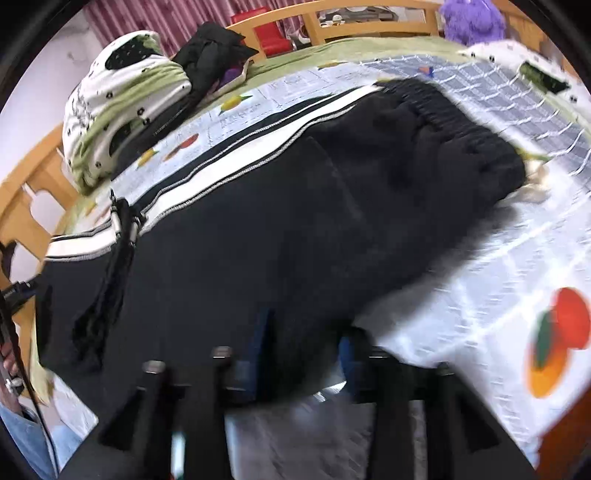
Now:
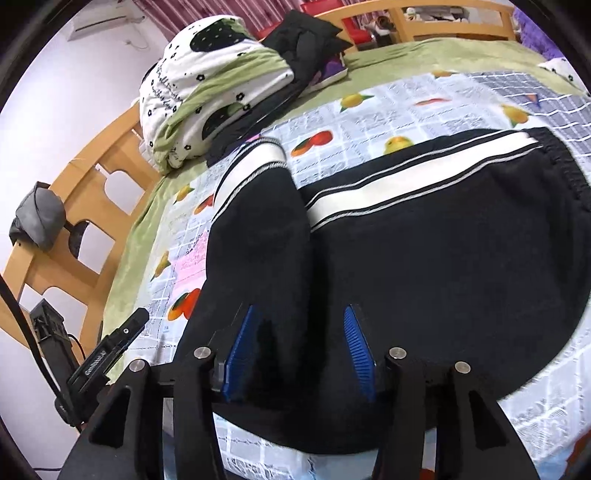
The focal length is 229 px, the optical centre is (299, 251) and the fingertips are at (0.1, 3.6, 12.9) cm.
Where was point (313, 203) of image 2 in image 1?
[154, 201]
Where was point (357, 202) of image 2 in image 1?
[183, 196]
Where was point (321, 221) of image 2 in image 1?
[155, 217]
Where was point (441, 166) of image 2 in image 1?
[264, 142]
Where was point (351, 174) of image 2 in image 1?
[187, 168]
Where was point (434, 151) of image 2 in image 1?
[258, 130]
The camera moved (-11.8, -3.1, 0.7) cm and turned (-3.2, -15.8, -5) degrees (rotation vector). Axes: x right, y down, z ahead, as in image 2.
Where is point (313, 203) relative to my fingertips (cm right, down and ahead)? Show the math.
Match in image 1: (154, 201)
Lens distortion: too large to triangulate
Depth: about 26.4 cm
Right of the camera: about 1.6 cm
Down from the camera: about -5.7 cm
From the fingertips = (right, down, depth) - fingertips = (1.6, -5.7, 26.4) - (0.1, 3.6, 12.9) = (1.5, -9.3, 13.5) cm
If I closed now, would that point be between the fingertips? no
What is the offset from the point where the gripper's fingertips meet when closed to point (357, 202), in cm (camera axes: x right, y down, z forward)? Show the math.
Match in image 1: (183, 196)
Lens distortion: too large to triangulate
Depth: about 23.5 cm
Right of the camera: about 6.1 cm
Down from the camera: about -5.2 cm
From the fingertips = (right, down, depth) - fingertips = (6.1, -5.2, 23.5) - (0.1, 3.6, 12.9) = (6.0, -8.8, 10.6) cm
If I closed now, would that point be between the fingertips? no
